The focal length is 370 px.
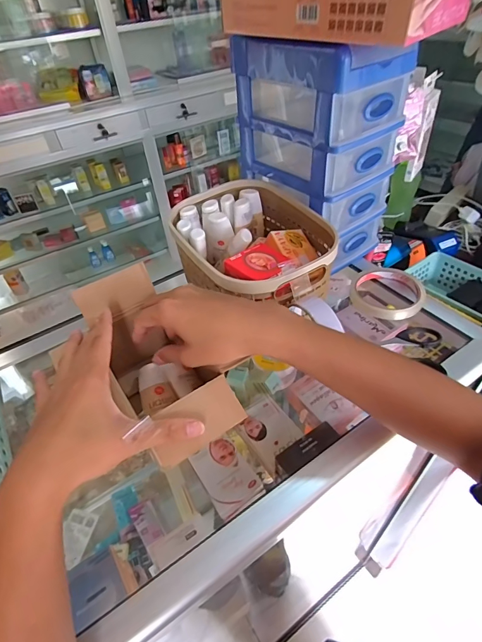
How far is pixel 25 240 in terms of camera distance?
1.604 metres

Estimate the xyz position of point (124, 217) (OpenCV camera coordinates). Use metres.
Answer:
(-0.565, -0.507, 1.794)

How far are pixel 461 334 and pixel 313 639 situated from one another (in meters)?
1.063

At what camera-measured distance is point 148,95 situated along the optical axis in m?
1.585

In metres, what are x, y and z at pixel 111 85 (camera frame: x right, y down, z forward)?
(-0.541, -0.986, 1.541)

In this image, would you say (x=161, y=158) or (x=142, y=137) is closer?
(x=142, y=137)

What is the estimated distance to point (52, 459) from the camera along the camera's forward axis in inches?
9.37

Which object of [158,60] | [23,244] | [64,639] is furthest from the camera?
[158,60]

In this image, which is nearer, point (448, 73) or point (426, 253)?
point (426, 253)

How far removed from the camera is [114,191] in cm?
168.2

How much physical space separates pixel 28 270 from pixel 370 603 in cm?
190.0

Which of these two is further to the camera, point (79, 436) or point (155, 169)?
point (155, 169)

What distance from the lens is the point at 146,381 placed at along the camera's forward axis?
38.7 cm

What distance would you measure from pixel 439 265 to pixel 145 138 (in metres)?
1.303

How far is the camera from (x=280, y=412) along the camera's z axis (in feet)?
1.914

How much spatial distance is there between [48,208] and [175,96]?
27.64 inches

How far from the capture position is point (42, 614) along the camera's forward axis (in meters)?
0.225

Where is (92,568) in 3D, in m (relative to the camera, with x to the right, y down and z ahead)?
(-0.156, 0.261, 0.388)

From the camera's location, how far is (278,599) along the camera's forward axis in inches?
42.94

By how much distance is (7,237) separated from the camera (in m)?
1.583

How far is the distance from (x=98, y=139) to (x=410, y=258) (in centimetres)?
127.0

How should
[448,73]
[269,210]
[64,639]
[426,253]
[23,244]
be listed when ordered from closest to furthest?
[64,639] → [269,210] → [426,253] → [23,244] → [448,73]

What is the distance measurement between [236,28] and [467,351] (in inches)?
17.78
